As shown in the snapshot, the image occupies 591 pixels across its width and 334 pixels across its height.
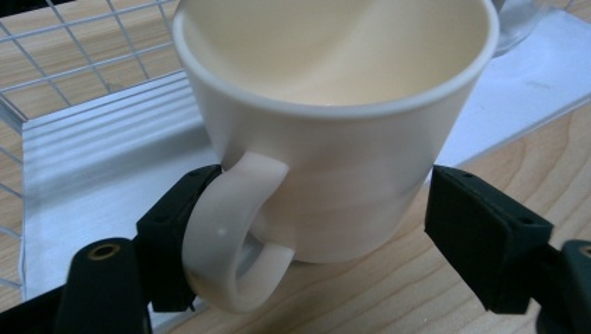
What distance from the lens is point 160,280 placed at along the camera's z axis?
6.8 cm

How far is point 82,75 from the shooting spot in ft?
0.76

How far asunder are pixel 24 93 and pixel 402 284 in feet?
0.93

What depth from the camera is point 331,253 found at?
11.6cm

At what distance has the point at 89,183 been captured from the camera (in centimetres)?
15.9

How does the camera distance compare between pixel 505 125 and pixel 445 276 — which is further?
pixel 505 125

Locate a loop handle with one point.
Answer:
[230,235]

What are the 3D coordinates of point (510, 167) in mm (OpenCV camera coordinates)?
(127, 0, 177)

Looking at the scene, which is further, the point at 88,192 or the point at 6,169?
the point at 6,169

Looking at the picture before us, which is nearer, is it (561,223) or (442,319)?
(442,319)

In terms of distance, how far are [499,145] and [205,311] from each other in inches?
7.05

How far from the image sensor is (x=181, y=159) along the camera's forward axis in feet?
0.55

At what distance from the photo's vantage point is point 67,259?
0.446 feet

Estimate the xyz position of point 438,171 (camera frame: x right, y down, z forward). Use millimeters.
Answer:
(44, 1, 94)

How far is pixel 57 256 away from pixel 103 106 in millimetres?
97

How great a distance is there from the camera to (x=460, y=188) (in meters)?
0.08

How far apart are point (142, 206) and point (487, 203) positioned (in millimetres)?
145

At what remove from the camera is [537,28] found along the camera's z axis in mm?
229
